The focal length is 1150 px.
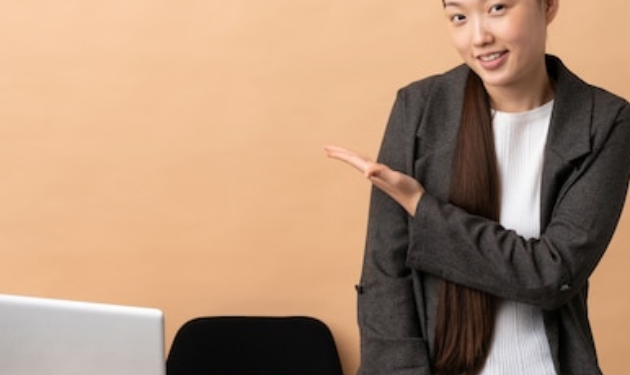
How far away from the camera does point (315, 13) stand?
3464 millimetres

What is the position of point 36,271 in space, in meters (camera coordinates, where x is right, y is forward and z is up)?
(-0.86, 3.51, -0.26)

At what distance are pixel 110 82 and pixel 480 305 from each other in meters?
1.73

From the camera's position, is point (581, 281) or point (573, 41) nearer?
point (581, 281)

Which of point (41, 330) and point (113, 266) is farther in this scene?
point (113, 266)

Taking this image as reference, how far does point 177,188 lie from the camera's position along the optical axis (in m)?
3.50

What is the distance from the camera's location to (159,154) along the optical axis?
349 cm

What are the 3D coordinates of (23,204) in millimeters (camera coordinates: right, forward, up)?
(-891, 3479, -53)

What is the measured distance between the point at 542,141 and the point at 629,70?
150cm

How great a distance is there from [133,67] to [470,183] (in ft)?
5.32

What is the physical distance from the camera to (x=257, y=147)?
138 inches

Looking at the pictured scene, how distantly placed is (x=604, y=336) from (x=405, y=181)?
5.86 ft

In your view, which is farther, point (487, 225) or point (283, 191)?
point (283, 191)

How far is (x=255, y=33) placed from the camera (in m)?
3.46

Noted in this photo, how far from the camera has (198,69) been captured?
346cm

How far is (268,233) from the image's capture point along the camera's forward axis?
11.6 feet

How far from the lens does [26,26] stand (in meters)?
3.41

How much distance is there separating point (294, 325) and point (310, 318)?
2.2 inches

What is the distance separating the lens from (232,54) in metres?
3.46

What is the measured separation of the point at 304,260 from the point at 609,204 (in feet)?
5.12

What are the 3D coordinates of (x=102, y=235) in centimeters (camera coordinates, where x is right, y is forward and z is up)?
(-65, 350, -15)
